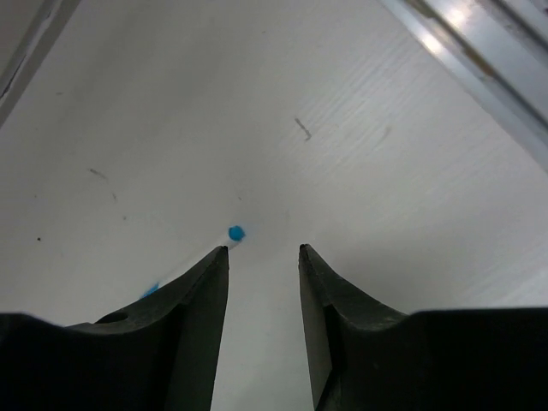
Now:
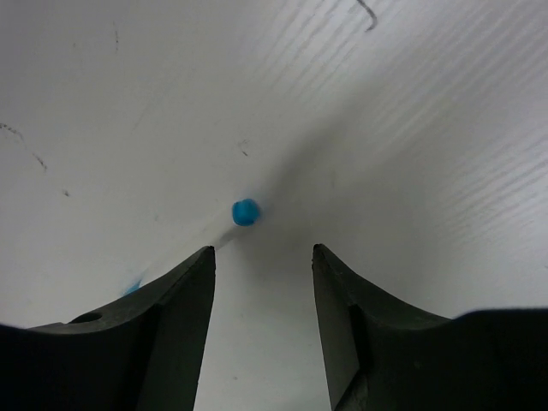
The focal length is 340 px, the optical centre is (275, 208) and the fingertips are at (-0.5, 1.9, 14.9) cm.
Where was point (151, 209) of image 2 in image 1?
[177, 230]
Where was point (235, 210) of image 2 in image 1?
[230, 231]
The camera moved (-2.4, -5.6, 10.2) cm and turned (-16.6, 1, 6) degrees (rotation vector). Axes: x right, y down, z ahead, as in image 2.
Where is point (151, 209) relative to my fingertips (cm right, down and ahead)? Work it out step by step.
In image 1: (177, 230)
Lens distortion: small
With the camera's turn undone = (177, 230) rotated by (16.6, -1, -6) degrees = (166, 141)
Disparity in y = 141 - 209 = -68 px
Pixels from centre = 141 - 208 = -67 px
Depth = (focal length * move down - pixels from centre * move ahead) / disparity = (340 * (-5.6) - (-67) * 10.2) / (-68) = (-1904 - (-683.4)) / (-68) = -1220.6 / (-68) = 17.9 cm
Right of the camera = (x - centre x) * depth / focal length = (151 - 275) * 17.9 / 340 = -6.5 cm
Down from the camera = (y - centre y) * depth / focal length = (209 - 208) * 17.9 / 340 = 0.1 cm
From the fingertips = (right, down, depth) - fingertips = (-6.5, 0.1, 17.9) - (-0.5, 1.9, 14.9) = (-6.0, -1.8, 3.0) cm
Between the fingers? no
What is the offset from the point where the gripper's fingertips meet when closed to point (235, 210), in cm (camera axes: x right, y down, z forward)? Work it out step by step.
In image 1: (230, 231)
Lens distortion: small
With the camera's turn undone = (230, 231) rotated by (16.6, -1, -6) degrees = (220, 136)
Disparity in y = 136 - 210 = -74 px
Pixels from centre = 136 - 208 = -72 px
Depth = (focal length * move down - pixels from centre * move ahead) / disparity = (340 * (-5.6) - (-72) * 10.2) / (-74) = (-1904 - (-734.4)) / (-74) = -1169.6 / (-74) = 15.8 cm
Right of the camera = (x - centre x) * depth / focal length = (235 - 275) * 15.8 / 340 = -1.9 cm
Down from the camera = (y - centre y) * depth / focal length = (210 - 208) * 15.8 / 340 = 0.1 cm
From the fingertips = (right, down, depth) - fingertips = (-1.9, 0.1, 15.8) - (-0.5, 1.9, 14.9) = (-1.4, -1.8, 0.9) cm
Between the fingers? no
